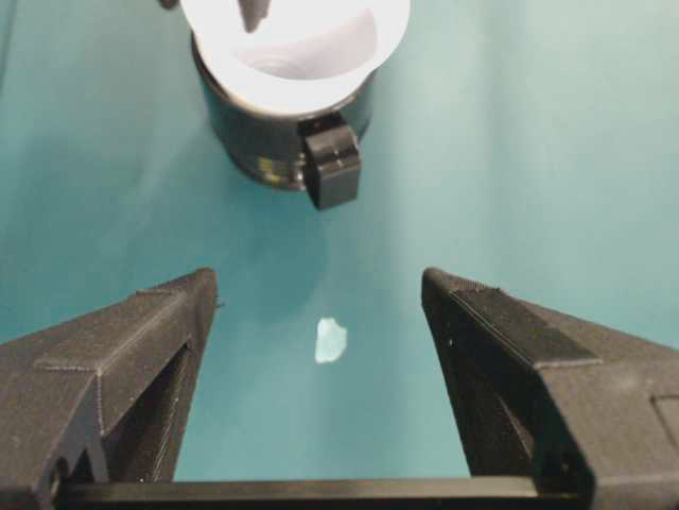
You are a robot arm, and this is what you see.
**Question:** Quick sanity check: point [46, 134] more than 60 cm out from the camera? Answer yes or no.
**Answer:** no

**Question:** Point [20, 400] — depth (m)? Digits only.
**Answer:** 0.088

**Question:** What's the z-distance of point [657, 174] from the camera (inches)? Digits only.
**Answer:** 12.0

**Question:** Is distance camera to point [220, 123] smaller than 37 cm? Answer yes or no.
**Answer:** yes

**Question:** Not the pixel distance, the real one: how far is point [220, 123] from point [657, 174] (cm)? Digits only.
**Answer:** 19.7

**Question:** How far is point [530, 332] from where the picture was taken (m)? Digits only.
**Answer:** 0.113

